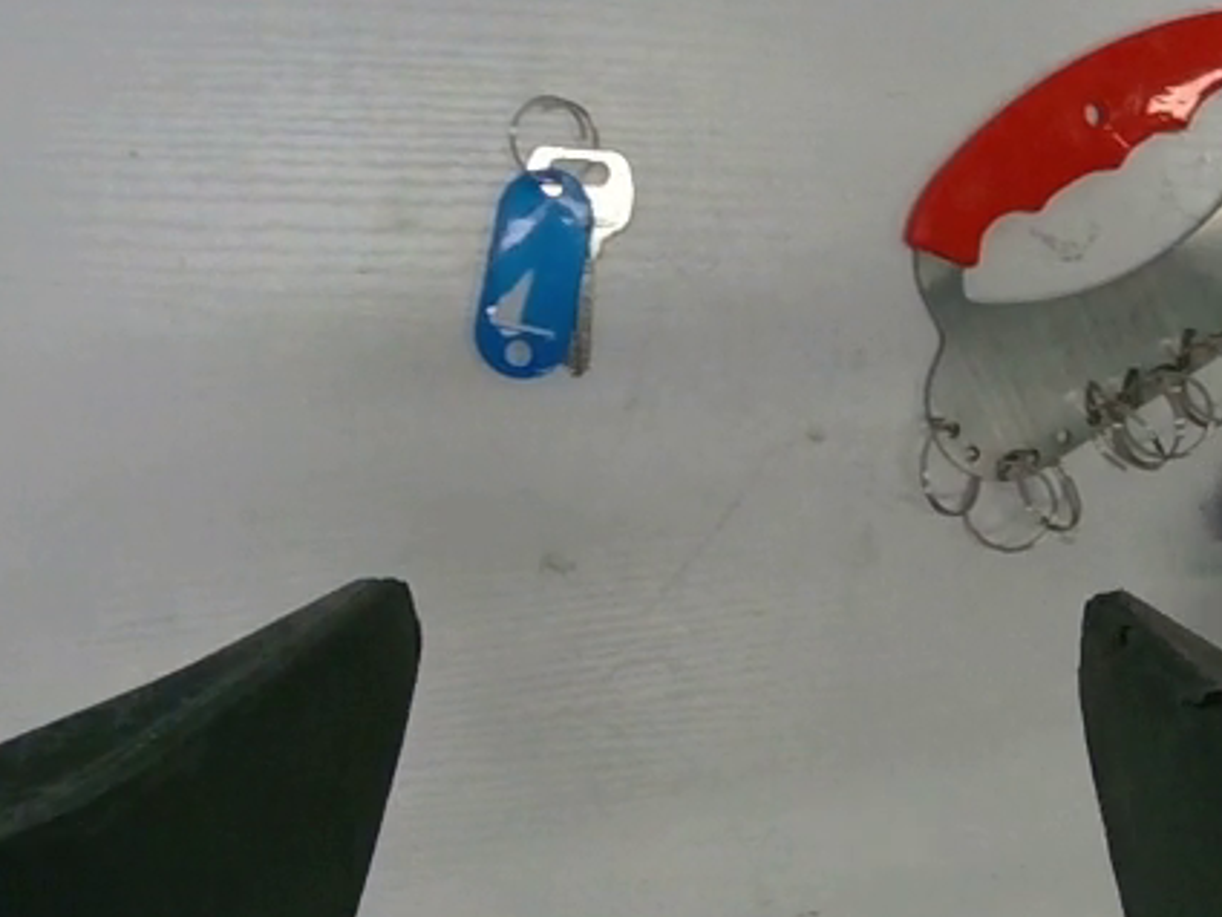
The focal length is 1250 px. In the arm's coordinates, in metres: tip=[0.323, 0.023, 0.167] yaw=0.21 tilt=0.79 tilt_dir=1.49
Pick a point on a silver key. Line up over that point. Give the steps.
Silver key: at (560, 157)
Going straight down, the gripper lands at: (590, 450)
Gap right in the picture ≈ -0.006 m
Gap up in the picture ≈ 0.069 m
Picture right, in the arm's axes = (cos(yaw), sin(yaw)) = (cos(0.21), sin(0.21)) = (0.978, 0.208)
Picture up, in the arm's axes = (-sin(yaw), cos(yaw)) = (-0.208, 0.978)
Move = gap right × picture right + gap up × picture up = -0.006 × (0.978, 0.208) + 0.069 × (-0.208, 0.978) = (-0.020, 0.066) m
Goal = tip + move = (0.323, 0.023) + (-0.020, 0.066) = (0.303, 0.089) m
Distance to move = √((-0.020)² + 0.066²) = 0.069 m
Lined up before moving (within 0.02 m)? 0.069 ≥ 0.02, so no
